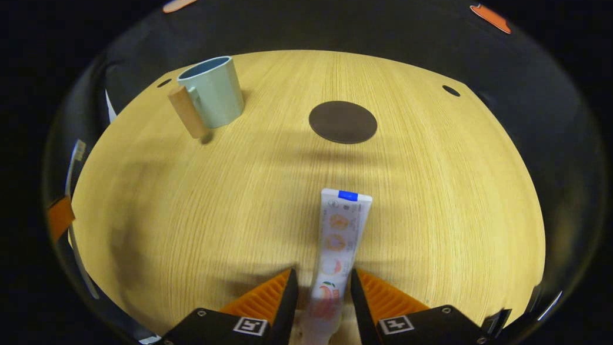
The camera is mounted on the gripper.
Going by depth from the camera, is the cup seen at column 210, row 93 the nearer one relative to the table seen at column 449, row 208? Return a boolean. False
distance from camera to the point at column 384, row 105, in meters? 0.272m.
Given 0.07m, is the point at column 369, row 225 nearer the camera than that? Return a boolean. False
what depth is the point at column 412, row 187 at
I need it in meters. 0.183m.
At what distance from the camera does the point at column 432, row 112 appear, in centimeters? 27.2cm.
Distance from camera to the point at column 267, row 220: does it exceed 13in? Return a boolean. False
